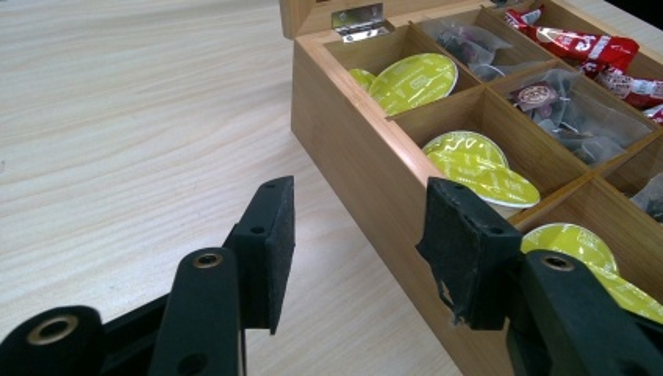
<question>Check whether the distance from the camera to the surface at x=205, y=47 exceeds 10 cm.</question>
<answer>Yes.</answer>
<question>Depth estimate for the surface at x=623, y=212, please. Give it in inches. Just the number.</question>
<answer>5.9</answer>
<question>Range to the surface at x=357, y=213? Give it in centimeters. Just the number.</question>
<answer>20.7</answer>
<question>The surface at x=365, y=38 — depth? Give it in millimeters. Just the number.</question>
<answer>209</answer>
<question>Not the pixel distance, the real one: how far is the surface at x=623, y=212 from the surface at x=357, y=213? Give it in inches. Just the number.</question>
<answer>5.0</answer>
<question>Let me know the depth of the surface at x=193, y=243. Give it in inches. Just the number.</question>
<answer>7.6</answer>
